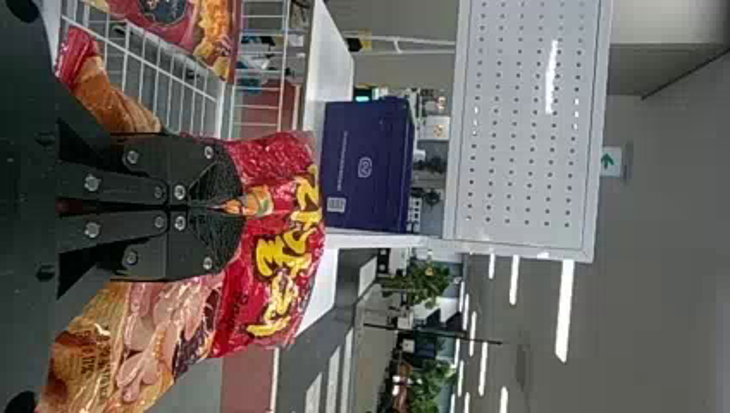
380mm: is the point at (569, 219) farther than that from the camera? yes
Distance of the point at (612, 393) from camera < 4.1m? yes
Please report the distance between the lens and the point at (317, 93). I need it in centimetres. Estimated at 134.2cm.
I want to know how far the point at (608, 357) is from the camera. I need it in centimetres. Roughly 279.9cm from the viewpoint.
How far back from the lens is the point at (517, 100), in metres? Looks like 0.492m.
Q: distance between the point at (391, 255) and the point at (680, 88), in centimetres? Roughly 663.2cm in a straight line.
